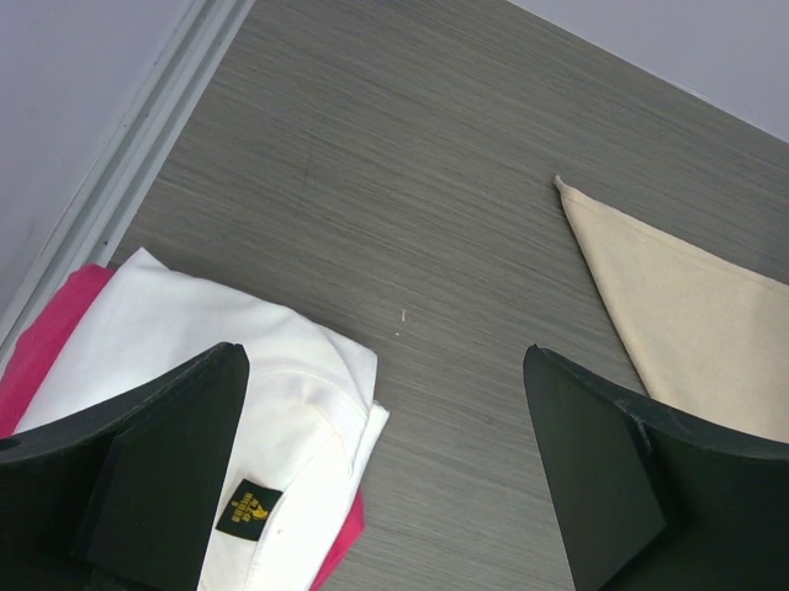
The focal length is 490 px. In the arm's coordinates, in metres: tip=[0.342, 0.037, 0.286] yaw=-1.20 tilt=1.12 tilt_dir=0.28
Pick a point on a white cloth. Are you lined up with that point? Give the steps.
White cloth: pixel (311, 425)
Where the gripper would land if lowered vertically: (331, 390)
Error right in the image ≈ -0.014 m
Error up in the image ≈ -0.025 m
Image right, in the arm's axes = (cos(yaw), sin(yaw)) = (cos(-1.20), sin(-1.20)) = (0.362, -0.932)
Image up, in the arm's axes = (-sin(yaw), cos(yaw)) = (0.932, 0.362)
Move = error right * image right + error up * image up = -0.014 * (0.362, -0.932) + (-0.025) * (0.932, 0.362) = (-0.028, 0.004) m
New position = tip + move = (0.342, 0.037) + (-0.028, 0.004) = (0.314, 0.041) m
Distance to move = sqrt((-0.028)^2 + 0.004^2) = 0.028 m
Lined up (within 0.02 m)? 0.028 >= 0.02, so no
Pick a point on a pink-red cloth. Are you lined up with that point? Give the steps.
Pink-red cloth: pixel (40, 345)
Where the gripper would land if lowered vertically: (331, 390)
Error right in the image ≈ -0.204 m
Error up in the image ≈ 0.031 m
Image right, in the arm's axes = (cos(yaw), sin(yaw)) = (cos(-1.20), sin(-1.20)) = (0.362, -0.932)
Image up, in the arm's axes = (-sin(yaw), cos(yaw)) = (0.932, 0.362)
Move = error right * image right + error up * image up = -0.204 * (0.362, -0.932) + 0.031 * (0.932, 0.362) = (-0.045, 0.201) m
New position = tip + move = (0.342, 0.037) + (-0.045, 0.201) = (0.297, 0.238) m
Distance to move = sqrt((-0.045)^2 + 0.201^2) = 0.206 m
Lined up (within 0.02 m)? 0.206 >= 0.02, so no
